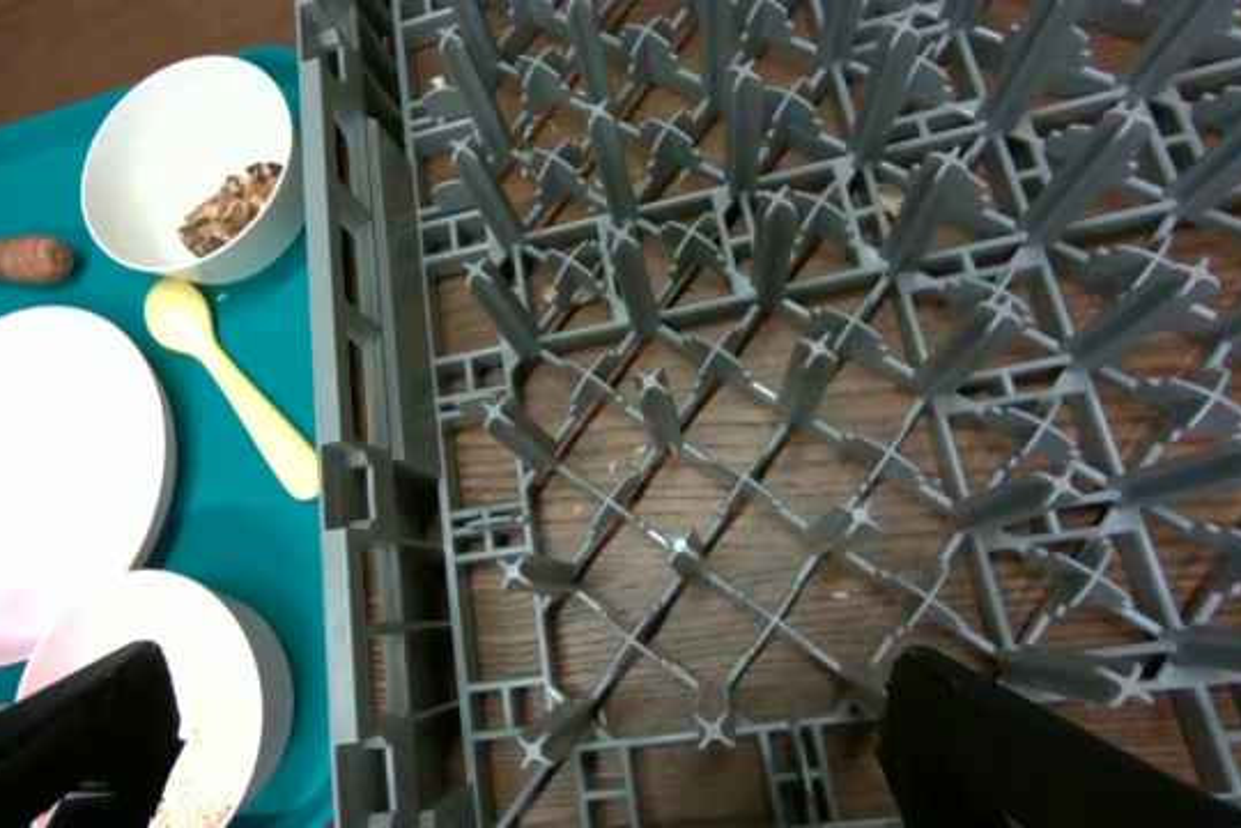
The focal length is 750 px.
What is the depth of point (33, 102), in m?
0.484
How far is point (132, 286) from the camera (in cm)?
41.8
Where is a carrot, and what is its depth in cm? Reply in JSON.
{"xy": [31, 261], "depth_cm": 41.1}
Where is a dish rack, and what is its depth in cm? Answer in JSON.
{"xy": [617, 458], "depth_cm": 33.0}
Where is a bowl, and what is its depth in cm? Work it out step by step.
Position in the image: (198, 123)
Opposite edges: (193, 58), (193, 279)
Size in the image = 279 − 58 = 221 px
True size ≈ 11.7 cm
Depth = focal length × true size / size in the image = 750 × 11.7 / 221 = 39.7 cm
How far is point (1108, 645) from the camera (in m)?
0.263
